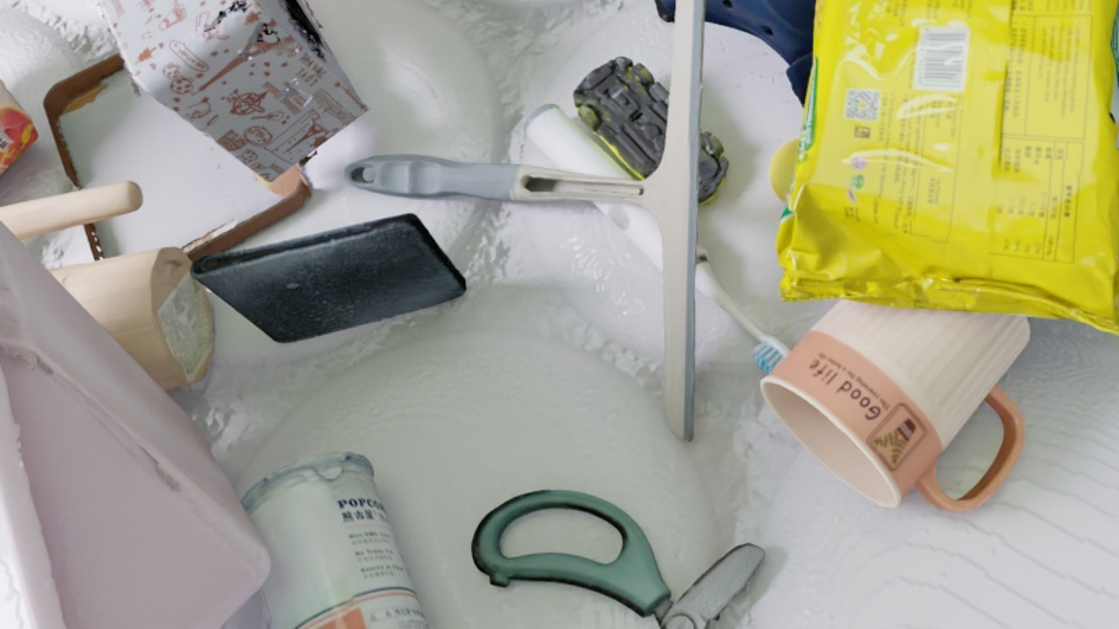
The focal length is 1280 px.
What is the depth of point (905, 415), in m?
0.57
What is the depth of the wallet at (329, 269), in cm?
68.6
